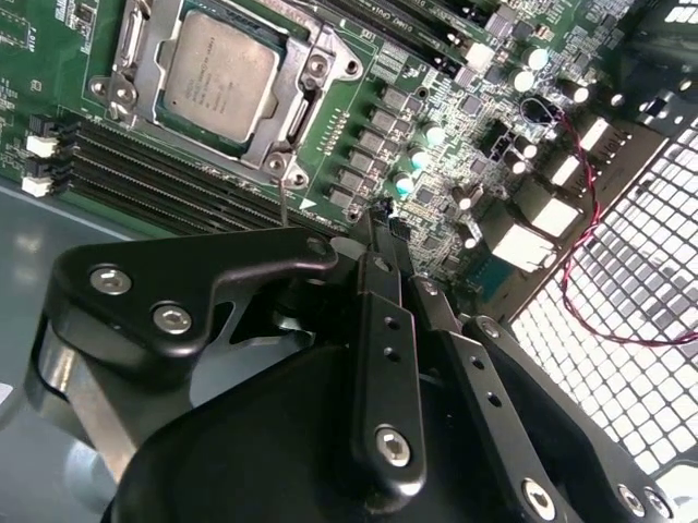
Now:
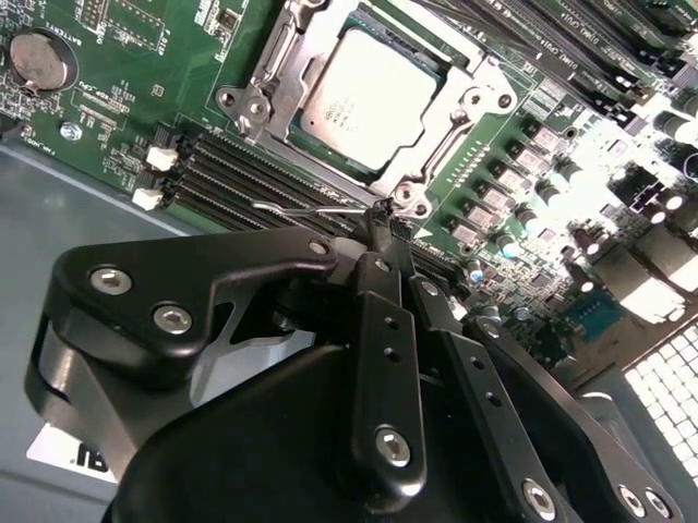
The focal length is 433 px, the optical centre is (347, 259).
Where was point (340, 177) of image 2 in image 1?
[214, 153]
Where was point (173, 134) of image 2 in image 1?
[46, 122]
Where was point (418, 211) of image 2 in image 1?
[297, 182]
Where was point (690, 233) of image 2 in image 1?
[551, 180]
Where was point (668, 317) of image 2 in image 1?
[542, 264]
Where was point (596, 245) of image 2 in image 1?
[467, 200]
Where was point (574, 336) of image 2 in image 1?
[476, 297]
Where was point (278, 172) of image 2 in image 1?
[159, 154]
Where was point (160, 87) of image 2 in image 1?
[38, 82]
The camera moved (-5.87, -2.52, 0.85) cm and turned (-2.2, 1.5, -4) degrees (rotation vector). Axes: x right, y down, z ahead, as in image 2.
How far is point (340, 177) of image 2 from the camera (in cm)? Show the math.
Match in image 1: (214, 153)
Lens distortion: small
Without the rotation = (214, 153) rotated by (2.2, -1.5, 4) degrees = (208, 125)
Shift in x = 208 − 340 = -132 px
Pixels from centre = 208 − 347 = -139 px
Depth = (focal length × move right − pixels from centre × move ahead) ÷ shift = (433 × (-5.87) − (-139) × 0.85) ÷ (-132) = (-2541.71 − (-118.15)) ÷ (-132) = -2423.56 ÷ (-132) = 18.4 cm
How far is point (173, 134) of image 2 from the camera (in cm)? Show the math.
Match in image 1: (46, 122)
Lens distortion: small
Without the rotation = (46, 122) rotated by (2.2, -1.5, 4) degrees = (36, 79)
Shift in x = 36 − 173 = -137 px
Pixels from centre = 36 − 347 = -311 px
Depth = (focal length × move right − pixels from centre × move ahead) ÷ shift = (433 × (-5.87) − (-311) × 0.85) ÷ (-137) = (-2541.71 − (-264.35)) ÷ (-137) = -2277.36 ÷ (-137) = 16.6 cm
